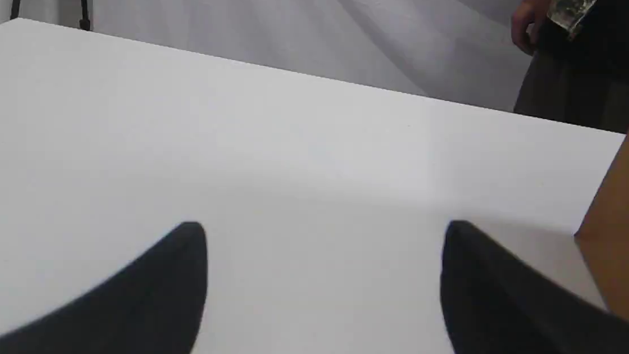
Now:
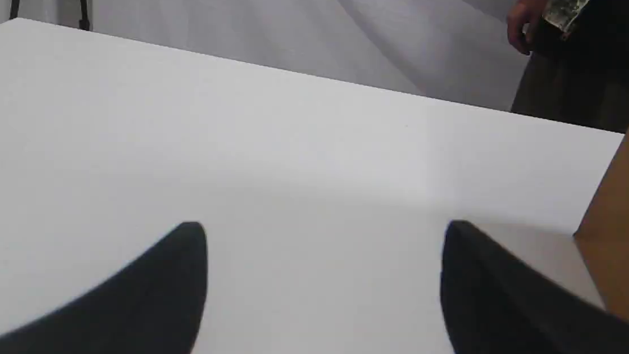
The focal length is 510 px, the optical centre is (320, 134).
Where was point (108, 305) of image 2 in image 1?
on the gripper
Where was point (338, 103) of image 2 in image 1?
[341, 104]
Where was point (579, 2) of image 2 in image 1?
[585, 3]
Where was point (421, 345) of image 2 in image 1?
[426, 351]
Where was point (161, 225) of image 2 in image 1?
[162, 228]
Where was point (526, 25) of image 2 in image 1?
[530, 25]
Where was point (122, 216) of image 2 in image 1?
[123, 219]
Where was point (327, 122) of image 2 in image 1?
[329, 123]
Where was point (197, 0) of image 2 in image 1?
[198, 0]
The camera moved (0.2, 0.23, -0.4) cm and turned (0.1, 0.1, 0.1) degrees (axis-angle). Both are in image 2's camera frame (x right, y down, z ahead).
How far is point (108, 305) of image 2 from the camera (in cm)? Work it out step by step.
Same point in image 1: it moves with the camera, so can't triangulate
Depth by eye ≈ 8.0 cm
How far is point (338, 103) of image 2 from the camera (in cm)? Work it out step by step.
Same point in image 1: (341, 104)
Lens distortion: small
Corrected for the turn = (341, 104) rotated by (-0.1, -0.1, -0.1) degrees = (340, 105)
Parallax in x = 340 - 338 = 2 px, too small to triangulate
Depth by eye ≈ 58.8 cm
